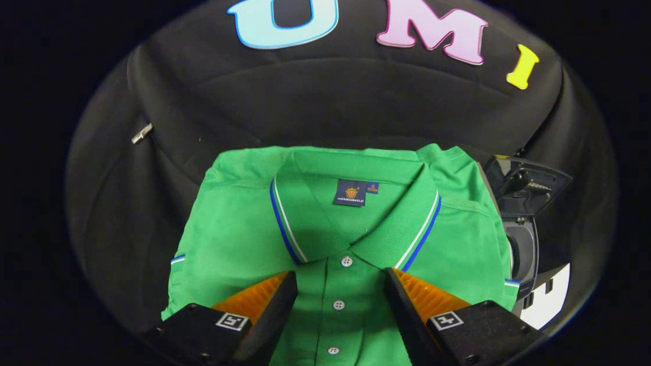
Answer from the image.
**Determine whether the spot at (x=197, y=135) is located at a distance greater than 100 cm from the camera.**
no

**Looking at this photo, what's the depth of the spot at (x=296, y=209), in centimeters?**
17.5 cm

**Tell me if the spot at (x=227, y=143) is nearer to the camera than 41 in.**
yes

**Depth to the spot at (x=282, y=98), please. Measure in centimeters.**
57.6 cm

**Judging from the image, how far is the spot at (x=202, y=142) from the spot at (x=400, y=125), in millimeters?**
866 mm

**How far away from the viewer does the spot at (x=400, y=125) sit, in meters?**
0.650 m

